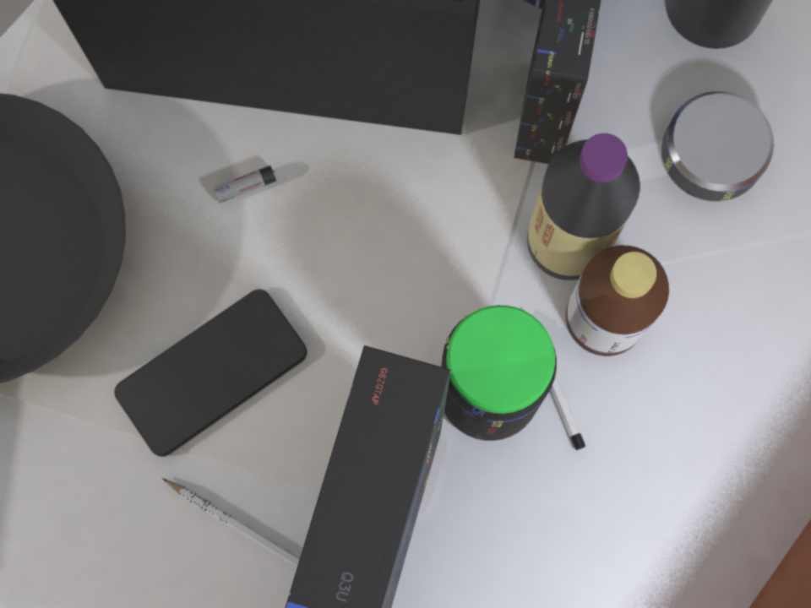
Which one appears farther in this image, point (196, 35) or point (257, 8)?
point (196, 35)

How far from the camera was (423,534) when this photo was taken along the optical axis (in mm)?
982

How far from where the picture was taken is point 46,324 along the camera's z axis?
3.334 ft

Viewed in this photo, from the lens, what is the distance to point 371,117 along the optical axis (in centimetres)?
104.6

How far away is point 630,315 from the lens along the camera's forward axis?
91.1cm

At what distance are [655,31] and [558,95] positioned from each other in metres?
0.21

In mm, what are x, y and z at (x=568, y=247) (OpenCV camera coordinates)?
(120, -41, 943)

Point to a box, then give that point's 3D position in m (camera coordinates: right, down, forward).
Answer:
[557,77], at (0.105, -0.157, 0.882)

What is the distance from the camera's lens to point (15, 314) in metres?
1.02

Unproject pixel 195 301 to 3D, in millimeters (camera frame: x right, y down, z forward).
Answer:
(-168, -2, 1024)

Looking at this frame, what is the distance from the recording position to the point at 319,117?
1060mm

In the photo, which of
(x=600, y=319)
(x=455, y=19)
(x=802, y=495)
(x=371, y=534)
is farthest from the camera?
(x=802, y=495)

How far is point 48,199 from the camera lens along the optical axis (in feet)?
3.41

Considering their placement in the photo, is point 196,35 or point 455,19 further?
point 196,35

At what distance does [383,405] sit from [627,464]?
33.6cm

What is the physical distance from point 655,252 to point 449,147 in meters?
0.19

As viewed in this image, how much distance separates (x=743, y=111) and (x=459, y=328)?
1.073 feet

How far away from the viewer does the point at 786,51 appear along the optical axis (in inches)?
42.27
